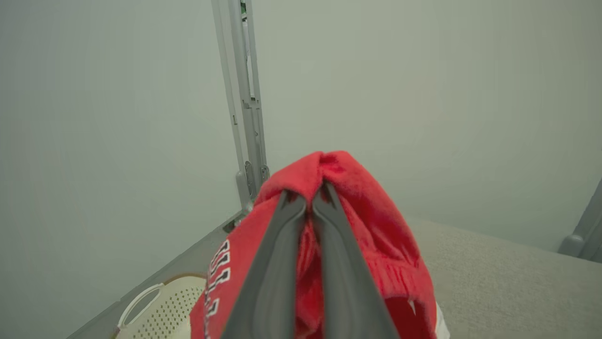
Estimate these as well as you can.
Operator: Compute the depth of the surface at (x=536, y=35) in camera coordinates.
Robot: The camera is separated from the surface at (x=536, y=35) by 0.439 m.
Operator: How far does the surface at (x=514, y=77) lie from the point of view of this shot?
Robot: From the viewpoint of this photo, the surface at (x=514, y=77) is 0.482 m away.
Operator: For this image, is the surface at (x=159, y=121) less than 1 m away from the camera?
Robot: yes
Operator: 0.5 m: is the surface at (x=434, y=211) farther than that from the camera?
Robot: yes
